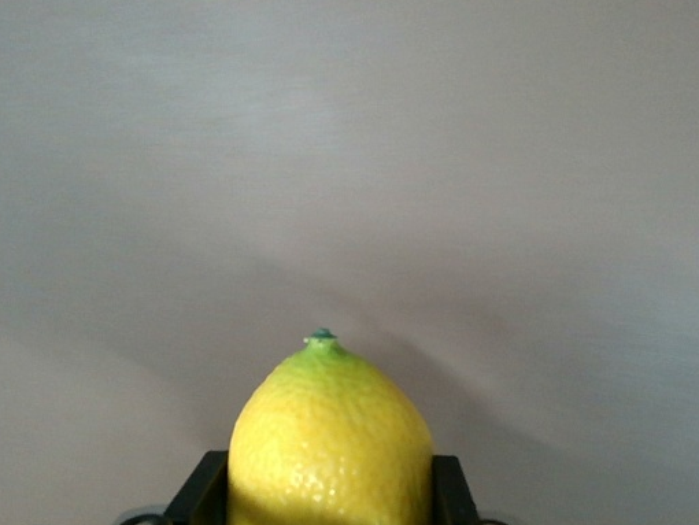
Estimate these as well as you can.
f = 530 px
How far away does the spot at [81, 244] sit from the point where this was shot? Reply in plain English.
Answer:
Seen from the camera, the spot at [81, 244] lies at a depth of 0.212 metres.
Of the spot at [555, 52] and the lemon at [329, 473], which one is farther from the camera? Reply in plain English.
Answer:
Seen from the camera, of the lemon at [329, 473] and the spot at [555, 52] the further one is the spot at [555, 52].
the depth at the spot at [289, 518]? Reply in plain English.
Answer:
From the lens, the spot at [289, 518] is about 0.122 metres away.
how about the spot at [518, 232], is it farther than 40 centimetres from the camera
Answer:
No
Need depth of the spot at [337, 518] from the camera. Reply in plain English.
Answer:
Measured from the camera, the spot at [337, 518] is 0.120 metres away.
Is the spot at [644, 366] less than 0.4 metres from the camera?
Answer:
Yes
